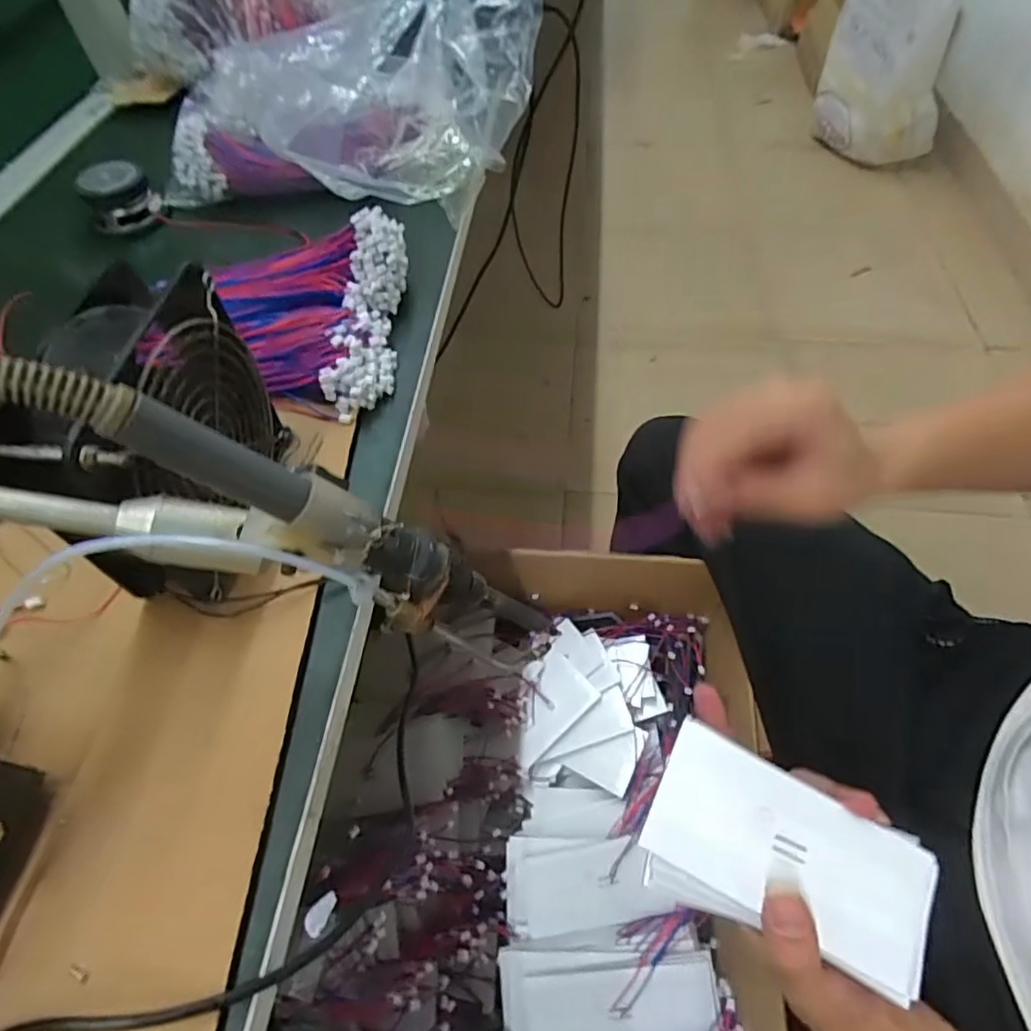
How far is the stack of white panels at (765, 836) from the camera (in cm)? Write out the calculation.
Edge pixels: (654, 794), (927, 931)
True span ≈ 15.3 cm
Span in pixels = √((927 - 654)² + (931 - 794)²) = 305 px
Focal length ≈ 600 px
Depth = focal length × true span / span in pixels = 600 × 15.3 / 305 = 30.1 cm
